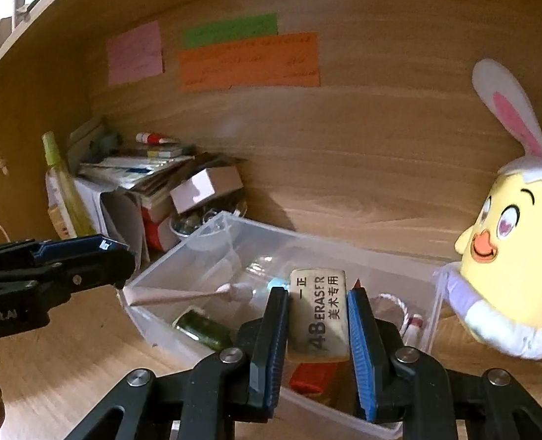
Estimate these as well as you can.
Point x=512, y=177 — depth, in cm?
19.6
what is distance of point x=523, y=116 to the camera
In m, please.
0.197
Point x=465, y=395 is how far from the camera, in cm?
5.6
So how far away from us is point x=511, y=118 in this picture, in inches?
8.2
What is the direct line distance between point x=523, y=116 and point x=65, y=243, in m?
0.392
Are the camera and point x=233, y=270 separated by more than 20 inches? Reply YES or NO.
NO.
